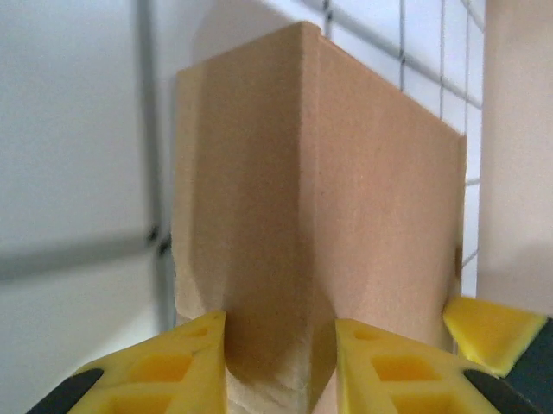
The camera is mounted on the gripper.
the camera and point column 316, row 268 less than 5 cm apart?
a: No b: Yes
a
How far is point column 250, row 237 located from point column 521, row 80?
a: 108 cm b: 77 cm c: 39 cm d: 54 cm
d
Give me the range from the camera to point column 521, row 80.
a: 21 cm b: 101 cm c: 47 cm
c
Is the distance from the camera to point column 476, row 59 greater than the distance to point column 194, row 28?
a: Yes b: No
a
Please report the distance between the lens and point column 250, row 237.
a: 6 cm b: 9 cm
b
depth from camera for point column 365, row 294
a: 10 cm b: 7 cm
a
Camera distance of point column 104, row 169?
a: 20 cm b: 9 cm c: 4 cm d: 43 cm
b
